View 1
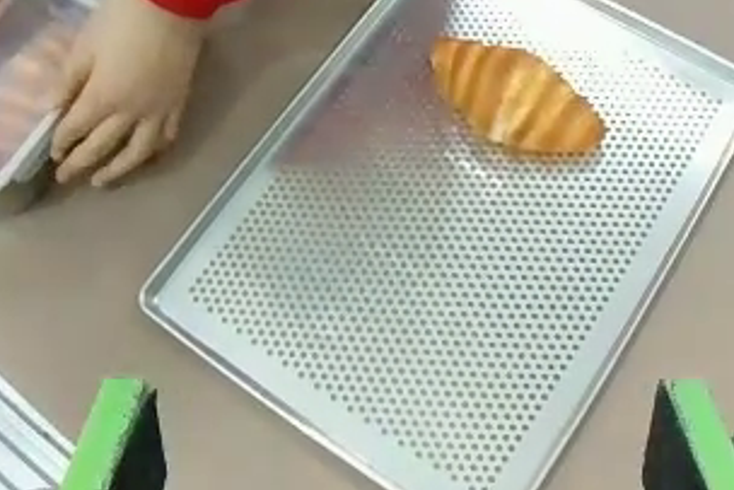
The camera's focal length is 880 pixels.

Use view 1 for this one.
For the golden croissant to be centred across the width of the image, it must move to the left.
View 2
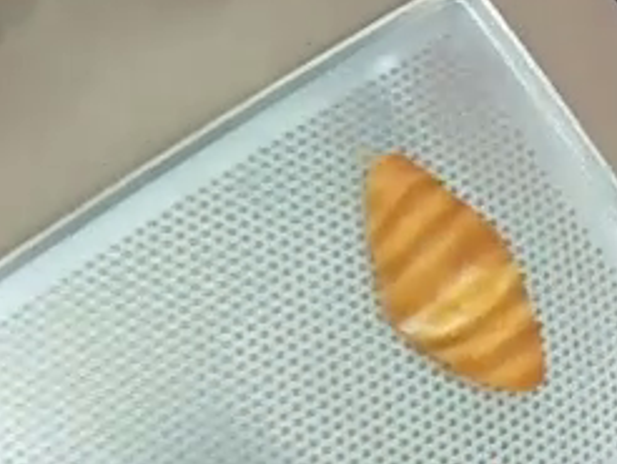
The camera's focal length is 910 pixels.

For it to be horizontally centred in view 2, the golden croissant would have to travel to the left.
